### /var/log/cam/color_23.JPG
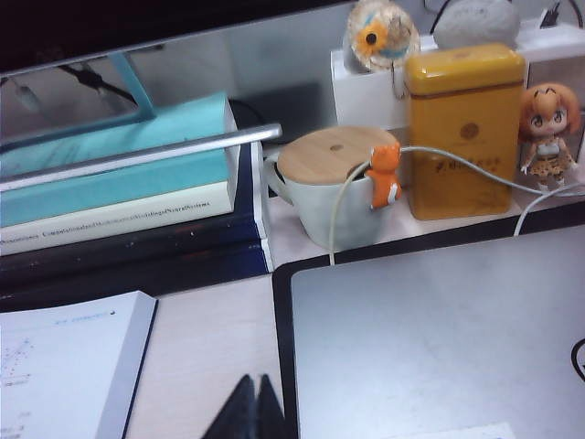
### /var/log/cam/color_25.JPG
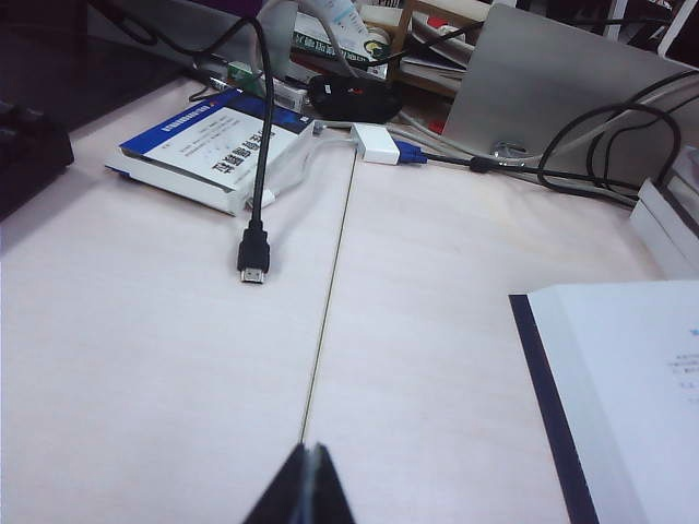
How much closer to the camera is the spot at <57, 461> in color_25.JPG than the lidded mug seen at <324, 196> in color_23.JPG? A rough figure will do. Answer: 0.12 meters.
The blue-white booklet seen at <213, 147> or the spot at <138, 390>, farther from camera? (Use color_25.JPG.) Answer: The blue-white booklet seen at <213, 147>.
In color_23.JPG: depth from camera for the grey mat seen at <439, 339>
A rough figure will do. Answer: 0.24 meters.
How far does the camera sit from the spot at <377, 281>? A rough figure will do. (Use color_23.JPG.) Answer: 0.28 meters.
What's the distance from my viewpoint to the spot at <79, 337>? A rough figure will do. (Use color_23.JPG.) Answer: 0.31 meters.
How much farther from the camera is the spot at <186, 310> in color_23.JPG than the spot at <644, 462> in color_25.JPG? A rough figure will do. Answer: 0.07 meters.
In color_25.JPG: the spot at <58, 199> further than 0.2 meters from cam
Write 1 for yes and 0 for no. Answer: 1
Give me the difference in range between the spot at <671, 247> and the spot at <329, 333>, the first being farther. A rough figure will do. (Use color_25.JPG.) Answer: 0.19 meters.
